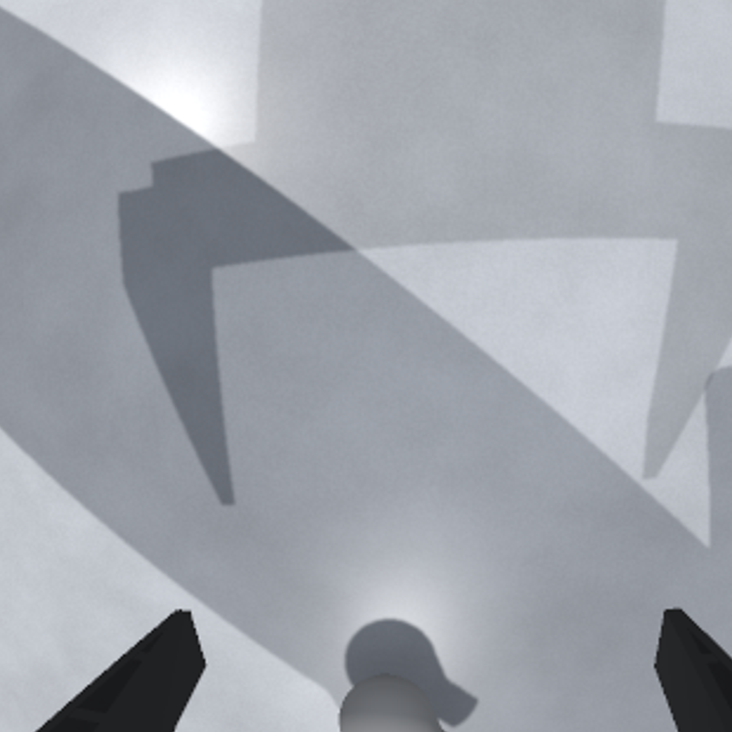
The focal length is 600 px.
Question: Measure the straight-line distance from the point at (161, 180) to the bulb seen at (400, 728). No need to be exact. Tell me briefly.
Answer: I get 139 millimetres.

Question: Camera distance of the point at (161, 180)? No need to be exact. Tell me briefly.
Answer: Close to 130 millimetres.

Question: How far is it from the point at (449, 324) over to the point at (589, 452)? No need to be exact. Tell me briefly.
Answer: About 43 millimetres, straight-line.

